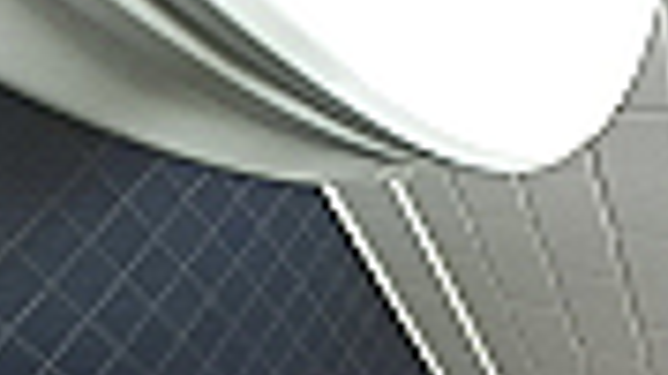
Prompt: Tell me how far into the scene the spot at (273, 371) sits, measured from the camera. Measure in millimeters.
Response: 815 millimeters

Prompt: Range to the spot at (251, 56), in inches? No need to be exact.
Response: 6 inches

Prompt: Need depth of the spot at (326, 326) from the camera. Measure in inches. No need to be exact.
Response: 35 inches

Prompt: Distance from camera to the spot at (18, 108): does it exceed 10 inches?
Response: yes

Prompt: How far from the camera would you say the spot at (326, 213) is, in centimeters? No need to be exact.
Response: 88 centimeters

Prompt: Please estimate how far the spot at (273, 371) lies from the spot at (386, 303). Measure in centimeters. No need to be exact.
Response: 24 centimeters

